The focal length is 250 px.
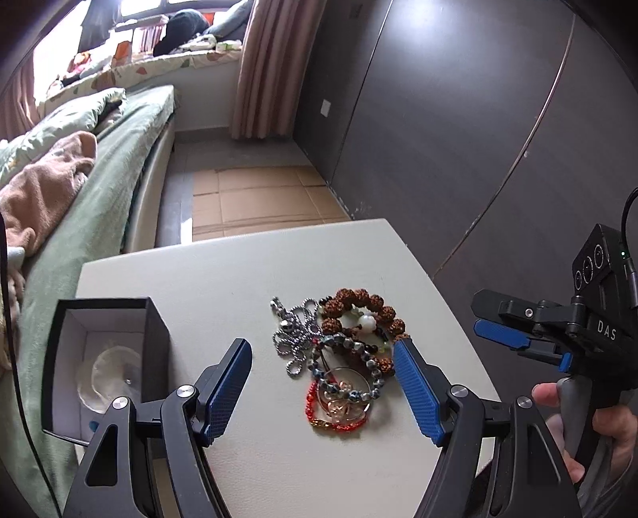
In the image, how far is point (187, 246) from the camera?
0.257 meters

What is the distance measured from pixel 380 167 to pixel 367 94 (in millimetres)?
339

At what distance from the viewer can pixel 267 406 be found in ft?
0.584

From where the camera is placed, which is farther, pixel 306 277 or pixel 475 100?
pixel 475 100

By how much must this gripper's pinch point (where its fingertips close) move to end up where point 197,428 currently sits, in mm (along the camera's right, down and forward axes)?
(-37, 10, -74)

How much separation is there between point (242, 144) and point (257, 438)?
1.641 metres

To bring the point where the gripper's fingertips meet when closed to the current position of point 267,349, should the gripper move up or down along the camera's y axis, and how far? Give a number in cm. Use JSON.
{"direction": "down", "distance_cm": 3.0}

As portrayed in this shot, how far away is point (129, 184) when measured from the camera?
41.4 cm

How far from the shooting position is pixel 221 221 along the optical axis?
35.92 inches

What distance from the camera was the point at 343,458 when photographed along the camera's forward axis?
0.527 ft

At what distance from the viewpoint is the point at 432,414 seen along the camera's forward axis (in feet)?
0.195

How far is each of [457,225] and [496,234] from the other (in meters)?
0.126

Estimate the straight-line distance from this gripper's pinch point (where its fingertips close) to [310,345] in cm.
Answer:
9.5

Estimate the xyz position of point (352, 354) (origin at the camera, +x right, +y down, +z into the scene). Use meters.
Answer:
(0.030, 0.073, 0.224)

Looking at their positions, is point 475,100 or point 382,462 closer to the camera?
point 382,462

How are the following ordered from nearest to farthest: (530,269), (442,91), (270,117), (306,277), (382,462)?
(382,462), (306,277), (530,269), (442,91), (270,117)

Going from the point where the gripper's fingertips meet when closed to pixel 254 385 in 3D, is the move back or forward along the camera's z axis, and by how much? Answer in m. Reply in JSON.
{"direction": "forward", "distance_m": 0.056}

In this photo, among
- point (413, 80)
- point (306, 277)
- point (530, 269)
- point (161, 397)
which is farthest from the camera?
point (413, 80)

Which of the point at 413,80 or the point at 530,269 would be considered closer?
the point at 530,269

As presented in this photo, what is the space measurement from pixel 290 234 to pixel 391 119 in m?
0.718

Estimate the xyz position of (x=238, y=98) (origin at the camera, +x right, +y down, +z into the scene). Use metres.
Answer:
(-0.474, -1.029, 1.078)

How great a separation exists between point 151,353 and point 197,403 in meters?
0.108

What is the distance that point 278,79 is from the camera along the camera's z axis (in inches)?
43.38

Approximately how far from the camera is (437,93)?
0.514 m

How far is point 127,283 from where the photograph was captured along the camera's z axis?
20.6cm

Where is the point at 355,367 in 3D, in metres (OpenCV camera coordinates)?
(0.033, 0.084, 0.217)

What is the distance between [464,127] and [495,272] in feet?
1.295
